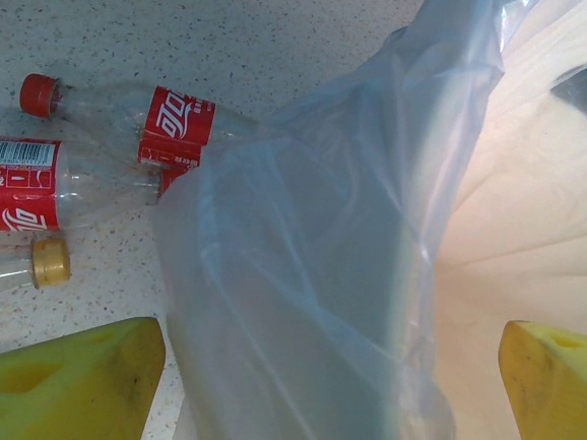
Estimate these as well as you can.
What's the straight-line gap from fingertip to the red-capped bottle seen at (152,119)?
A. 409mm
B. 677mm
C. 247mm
C. 247mm
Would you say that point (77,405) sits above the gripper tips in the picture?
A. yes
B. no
B. no
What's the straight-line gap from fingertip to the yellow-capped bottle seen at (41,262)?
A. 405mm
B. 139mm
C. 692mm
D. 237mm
D. 237mm
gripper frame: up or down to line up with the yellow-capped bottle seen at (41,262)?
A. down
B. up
A. down
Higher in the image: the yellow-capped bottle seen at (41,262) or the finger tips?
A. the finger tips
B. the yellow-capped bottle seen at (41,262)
B. the yellow-capped bottle seen at (41,262)
